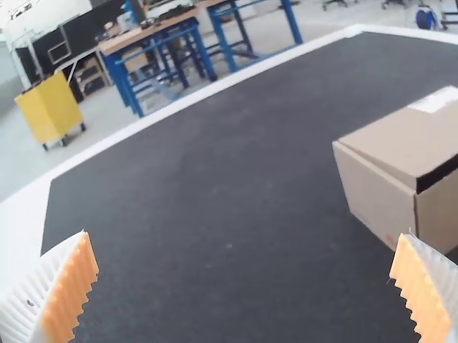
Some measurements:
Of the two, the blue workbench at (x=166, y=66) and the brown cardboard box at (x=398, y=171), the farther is the blue workbench.
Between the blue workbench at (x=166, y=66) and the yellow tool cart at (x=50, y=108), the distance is 162 centimeters.
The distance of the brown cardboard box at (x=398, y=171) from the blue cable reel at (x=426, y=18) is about 460 centimeters.
